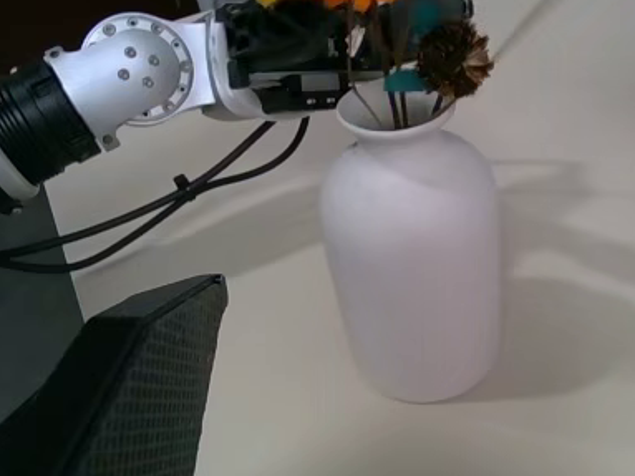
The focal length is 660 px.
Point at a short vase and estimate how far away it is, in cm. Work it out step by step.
Pixel: (412, 271)
Endpoints: (324, 244), (501, 237)
Size in pixels = √((501 − 324)² + (244 − 237)²) = 177 px
True size ≈ 7.5 cm
Distance = focal length × true size ÷ size in pixels = 660 × 7.5 ÷ 177 = 28.0 cm
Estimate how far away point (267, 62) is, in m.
0.28
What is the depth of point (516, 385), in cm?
31.8
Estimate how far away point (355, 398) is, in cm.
32.1
